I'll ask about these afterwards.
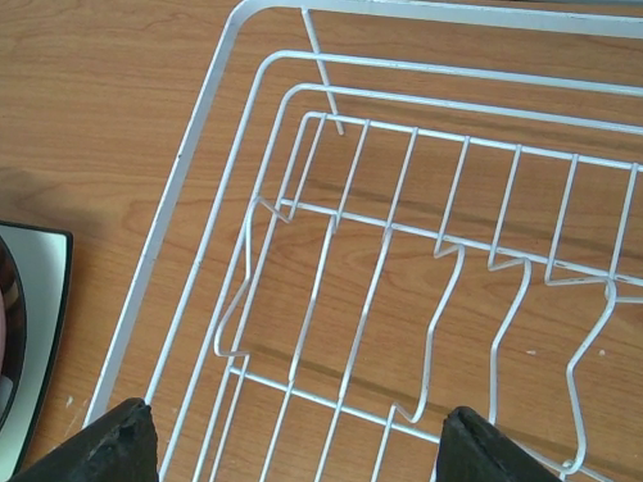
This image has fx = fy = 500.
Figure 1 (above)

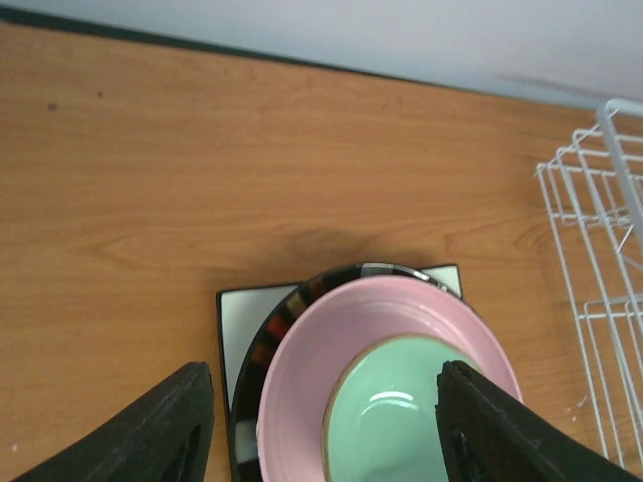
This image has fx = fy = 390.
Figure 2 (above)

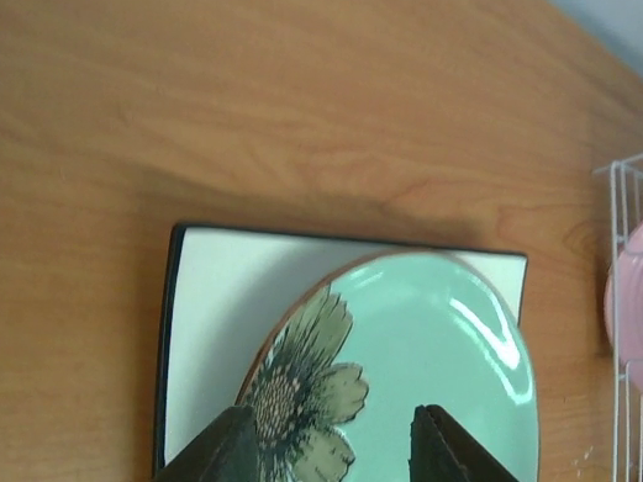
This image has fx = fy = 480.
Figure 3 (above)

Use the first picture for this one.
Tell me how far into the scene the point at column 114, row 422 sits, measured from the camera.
Close to 0.077 m.

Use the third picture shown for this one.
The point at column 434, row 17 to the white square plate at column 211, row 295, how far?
They're about 0.234 m apart.

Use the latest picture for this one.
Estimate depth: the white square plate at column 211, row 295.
Depth: 0.172 m.

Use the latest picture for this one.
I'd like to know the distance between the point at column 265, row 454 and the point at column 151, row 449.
Around 0.042 m.

